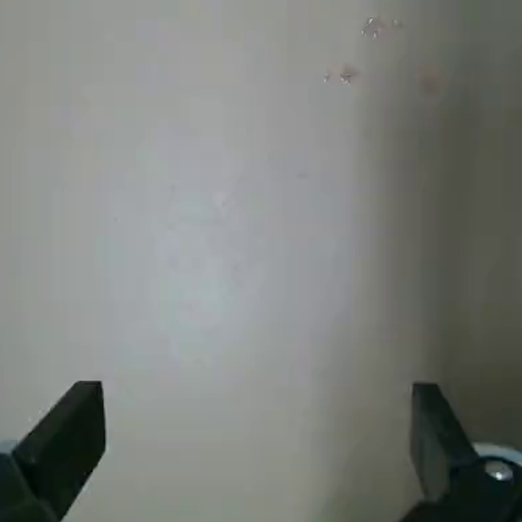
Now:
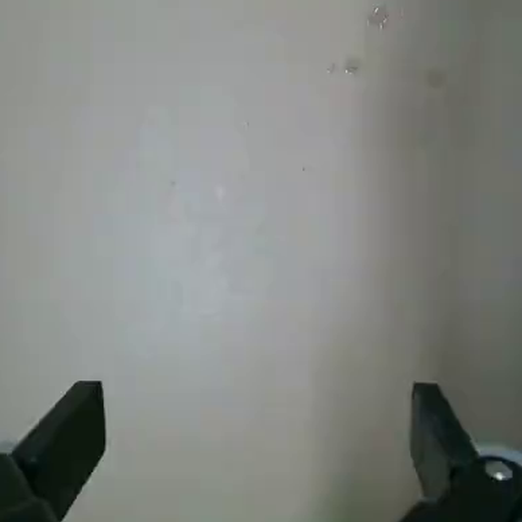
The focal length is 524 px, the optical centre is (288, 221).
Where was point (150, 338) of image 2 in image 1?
[151, 341]
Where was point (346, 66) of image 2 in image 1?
[342, 74]
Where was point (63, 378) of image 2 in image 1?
[63, 379]
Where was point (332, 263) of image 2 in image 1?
[331, 266]
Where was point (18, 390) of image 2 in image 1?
[21, 394]
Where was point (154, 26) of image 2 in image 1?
[155, 36]
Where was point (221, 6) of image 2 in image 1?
[220, 16]
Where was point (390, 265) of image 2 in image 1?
[388, 268]
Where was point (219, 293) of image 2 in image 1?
[220, 297]
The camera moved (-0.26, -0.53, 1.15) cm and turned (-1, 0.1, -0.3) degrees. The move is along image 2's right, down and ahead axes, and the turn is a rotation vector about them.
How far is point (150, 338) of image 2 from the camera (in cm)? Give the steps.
In image 1: (151, 341)
Lens distortion: small
With the camera's turn undone = (151, 341) rotated by (1, -0.1, 0.3) degrees = (150, 331)
Parallax in y = 331 - 338 = -7 px, too small to triangulate
Depth ~ 59.7 cm
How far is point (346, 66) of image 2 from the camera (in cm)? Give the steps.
In image 1: (342, 74)
Lens distortion: small
With the camera's turn undone = (342, 74) rotated by (1, -0.1, 0.3) degrees = (342, 64)
Parallax in x = 342 - 346 = -4 px, too small to triangulate
Depth ~ 52.6 cm
